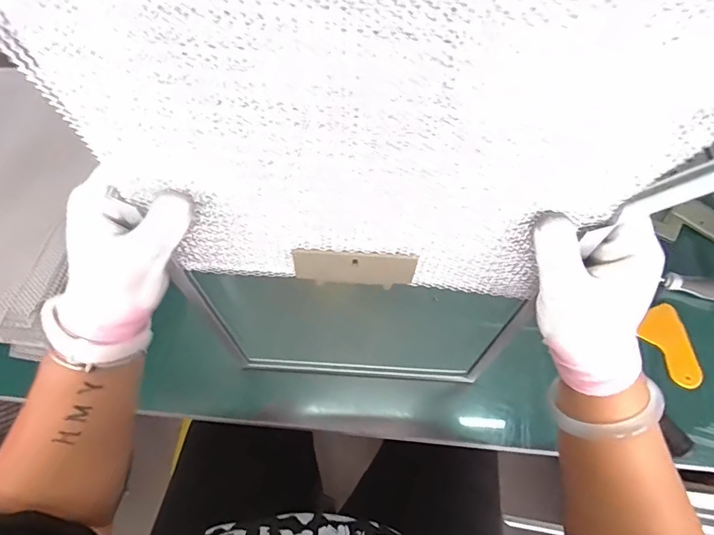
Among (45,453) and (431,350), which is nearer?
(45,453)

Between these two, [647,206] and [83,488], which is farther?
[83,488]

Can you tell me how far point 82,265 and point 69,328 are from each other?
48mm

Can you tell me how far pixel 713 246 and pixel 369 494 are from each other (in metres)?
0.626

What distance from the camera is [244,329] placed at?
0.765 meters

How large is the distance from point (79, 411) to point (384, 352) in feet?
1.603

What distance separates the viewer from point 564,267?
0.889 feet

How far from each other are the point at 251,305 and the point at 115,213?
509mm

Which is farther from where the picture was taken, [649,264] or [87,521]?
[87,521]

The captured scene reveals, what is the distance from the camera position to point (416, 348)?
729mm

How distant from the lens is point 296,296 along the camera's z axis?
77.8 cm

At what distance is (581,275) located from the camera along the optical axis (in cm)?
27.2

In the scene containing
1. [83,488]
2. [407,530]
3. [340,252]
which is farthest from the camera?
[407,530]

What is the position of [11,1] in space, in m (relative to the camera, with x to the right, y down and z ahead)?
(-0.119, -0.092, 0.158)

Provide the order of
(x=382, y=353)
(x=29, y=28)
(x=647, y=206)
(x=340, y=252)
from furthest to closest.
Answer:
(x=382, y=353) → (x=340, y=252) → (x=647, y=206) → (x=29, y=28)

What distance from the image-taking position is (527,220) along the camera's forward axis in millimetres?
267

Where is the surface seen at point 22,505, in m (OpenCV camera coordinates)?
(-0.246, 0.175, 0.336)

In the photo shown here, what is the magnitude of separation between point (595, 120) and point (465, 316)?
516 millimetres

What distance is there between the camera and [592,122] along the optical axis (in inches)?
8.57

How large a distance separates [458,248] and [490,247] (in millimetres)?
20

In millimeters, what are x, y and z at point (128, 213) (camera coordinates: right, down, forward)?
(-134, -32, 268)

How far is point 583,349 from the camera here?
29.1 cm

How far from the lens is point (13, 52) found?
16.6 centimetres
